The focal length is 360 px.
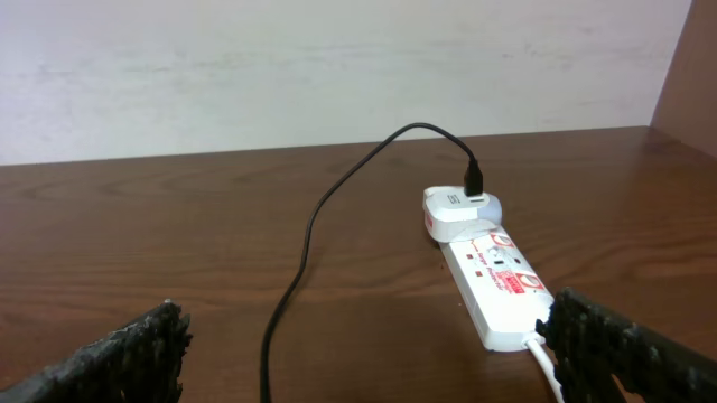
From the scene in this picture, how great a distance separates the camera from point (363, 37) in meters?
0.54

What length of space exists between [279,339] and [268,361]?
2.0 centimetres

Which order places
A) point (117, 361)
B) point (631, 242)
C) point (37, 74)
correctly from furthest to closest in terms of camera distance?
point (37, 74), point (631, 242), point (117, 361)

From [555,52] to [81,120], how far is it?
0.76 meters

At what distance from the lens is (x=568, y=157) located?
552 millimetres

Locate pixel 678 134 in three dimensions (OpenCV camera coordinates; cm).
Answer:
(52.8, -10.6, 58.8)

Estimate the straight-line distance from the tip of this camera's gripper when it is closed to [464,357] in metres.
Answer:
0.21

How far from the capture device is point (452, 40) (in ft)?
1.81

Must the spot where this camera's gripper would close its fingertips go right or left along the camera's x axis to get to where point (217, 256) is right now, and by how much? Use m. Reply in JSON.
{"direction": "left", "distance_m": 0.145}

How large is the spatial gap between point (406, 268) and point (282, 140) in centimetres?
35.4

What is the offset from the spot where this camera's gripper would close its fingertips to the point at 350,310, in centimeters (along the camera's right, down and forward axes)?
(-0.4, 6.1, 21.9)

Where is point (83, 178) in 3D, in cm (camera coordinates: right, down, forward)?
(-41.7, -3.3, 55.3)

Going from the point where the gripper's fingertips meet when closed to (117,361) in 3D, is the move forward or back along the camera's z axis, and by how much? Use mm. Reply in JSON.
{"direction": "back", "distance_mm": 24}

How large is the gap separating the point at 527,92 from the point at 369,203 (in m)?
0.35

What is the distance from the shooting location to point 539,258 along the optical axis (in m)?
0.36

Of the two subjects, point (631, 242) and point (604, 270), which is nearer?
point (604, 270)

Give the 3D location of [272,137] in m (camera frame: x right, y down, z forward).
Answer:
(-0.138, -0.106, 0.611)

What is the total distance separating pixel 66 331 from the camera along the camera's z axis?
1.003 feet

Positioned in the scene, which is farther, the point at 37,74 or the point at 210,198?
the point at 37,74

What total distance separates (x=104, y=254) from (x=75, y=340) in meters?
0.12

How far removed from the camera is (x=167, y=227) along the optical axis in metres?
0.43

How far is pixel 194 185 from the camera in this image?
52.1 cm

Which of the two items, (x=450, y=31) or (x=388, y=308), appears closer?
(x=388, y=308)

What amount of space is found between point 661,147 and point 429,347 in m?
0.56

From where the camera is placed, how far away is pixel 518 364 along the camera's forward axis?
0.864 ft

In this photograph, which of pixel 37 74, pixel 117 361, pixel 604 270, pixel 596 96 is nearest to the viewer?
pixel 117 361

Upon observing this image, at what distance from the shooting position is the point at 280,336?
0.964 feet
